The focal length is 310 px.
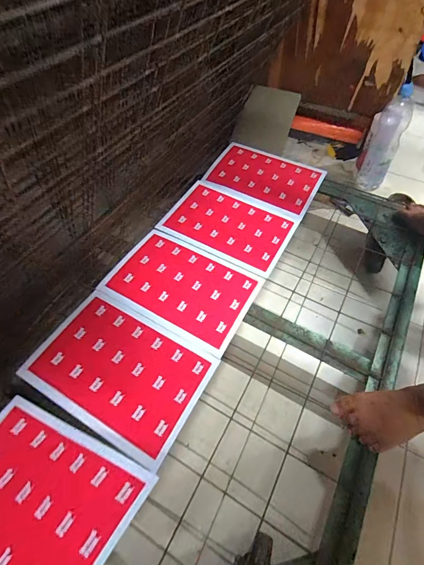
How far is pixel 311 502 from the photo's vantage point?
24.44 inches

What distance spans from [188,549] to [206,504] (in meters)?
0.068

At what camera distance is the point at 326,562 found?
18.70 inches

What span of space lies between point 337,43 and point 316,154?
14.71 inches

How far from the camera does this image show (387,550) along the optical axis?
58.6cm

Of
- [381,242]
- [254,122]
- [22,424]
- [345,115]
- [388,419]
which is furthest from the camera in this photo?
[254,122]

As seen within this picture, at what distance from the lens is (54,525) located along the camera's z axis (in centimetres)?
45.8

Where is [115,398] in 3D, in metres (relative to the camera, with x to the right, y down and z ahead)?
(-0.175, 0.209, 0.615)

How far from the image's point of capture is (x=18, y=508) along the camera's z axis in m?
0.494

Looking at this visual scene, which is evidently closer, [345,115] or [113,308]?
[113,308]

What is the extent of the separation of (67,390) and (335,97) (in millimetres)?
1273

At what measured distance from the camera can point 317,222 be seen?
999 mm

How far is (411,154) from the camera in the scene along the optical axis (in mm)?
1252

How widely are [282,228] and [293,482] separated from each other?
0.565 m

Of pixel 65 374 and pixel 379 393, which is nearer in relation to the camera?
pixel 379 393

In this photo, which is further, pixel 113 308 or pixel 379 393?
pixel 113 308

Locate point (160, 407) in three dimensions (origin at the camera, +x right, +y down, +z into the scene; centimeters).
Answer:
(-9.2, 22.3, 60.3)

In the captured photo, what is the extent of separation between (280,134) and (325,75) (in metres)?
0.265

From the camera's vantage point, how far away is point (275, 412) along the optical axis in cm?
70.1

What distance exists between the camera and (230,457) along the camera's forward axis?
0.670 m

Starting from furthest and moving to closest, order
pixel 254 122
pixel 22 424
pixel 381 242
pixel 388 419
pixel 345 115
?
1. pixel 254 122
2. pixel 345 115
3. pixel 381 242
4. pixel 22 424
5. pixel 388 419

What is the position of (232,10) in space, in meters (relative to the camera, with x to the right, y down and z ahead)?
(0.040, -0.549, 0.585)

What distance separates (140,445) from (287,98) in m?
1.220
